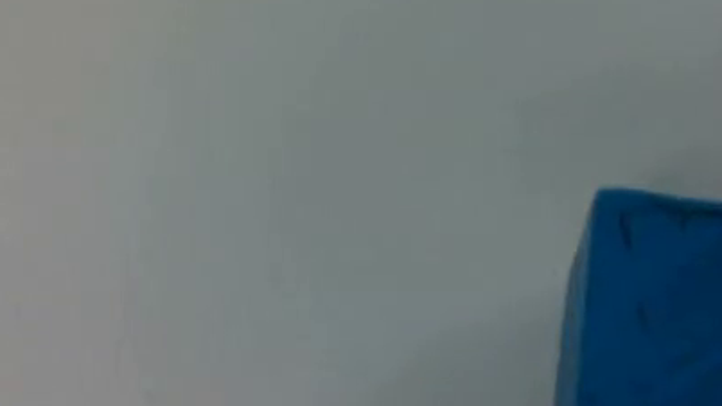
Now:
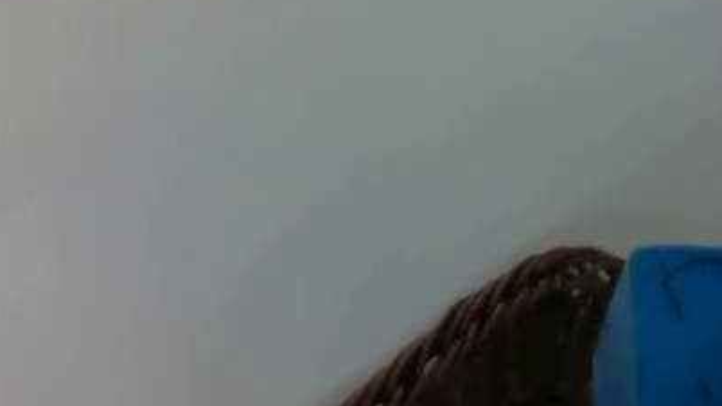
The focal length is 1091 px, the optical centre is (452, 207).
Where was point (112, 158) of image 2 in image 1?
[280, 288]
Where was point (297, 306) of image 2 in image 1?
out of view
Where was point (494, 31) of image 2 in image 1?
out of view
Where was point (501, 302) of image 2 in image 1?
out of view
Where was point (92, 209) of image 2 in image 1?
out of view
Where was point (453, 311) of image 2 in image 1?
out of view
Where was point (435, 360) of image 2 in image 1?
out of view
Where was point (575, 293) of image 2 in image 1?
out of view
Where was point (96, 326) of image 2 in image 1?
out of view
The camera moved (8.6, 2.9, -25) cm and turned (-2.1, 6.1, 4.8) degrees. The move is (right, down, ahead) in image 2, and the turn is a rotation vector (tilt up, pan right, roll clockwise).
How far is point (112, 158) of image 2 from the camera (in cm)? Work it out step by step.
Match in image 1: (280, 288)
Lens distortion: small
Corrected for the turn = (280, 288) rotated by (2.1, -6.1, -4.8) degrees = (165, 269)
Shift in y = 269 - 158 = 111 px
Pixels from centre = 269 - 207 = 62 px
Depth = (focal length · move down - pixels from centre · move ahead) / shift = (1091 · 2.9 - 62 · (-25)) / 111 = (3163.9 - (-1550)) / 111 = 4713.9 / 111 = 42.5 cm
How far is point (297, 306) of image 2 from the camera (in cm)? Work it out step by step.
Match in image 1: out of view, so can't triangulate
Depth by eye ≈ 41.8 cm
